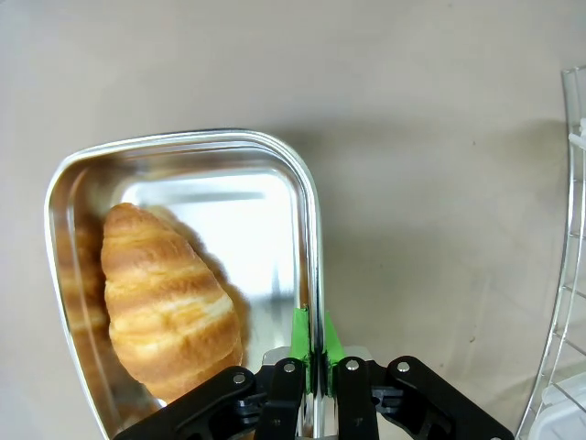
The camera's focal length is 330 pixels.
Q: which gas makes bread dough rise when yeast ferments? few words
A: Carbon dioxide
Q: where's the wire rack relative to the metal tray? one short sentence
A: The wire rack is to the right of the metal tray.
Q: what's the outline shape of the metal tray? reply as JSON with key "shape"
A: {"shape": "rounded rectangle"}
Q: How much more distant than the croissant at pixel (165, 298) is the spot at (374, 280) in cm?
A: 4.3
Q: Estimate the distance that separates the croissant at pixel (165, 298) and the spot at (418, 213). In cm, please.
A: 13.7
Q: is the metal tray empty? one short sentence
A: No, there is a croissant in it.
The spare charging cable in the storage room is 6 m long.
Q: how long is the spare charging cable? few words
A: 6 m
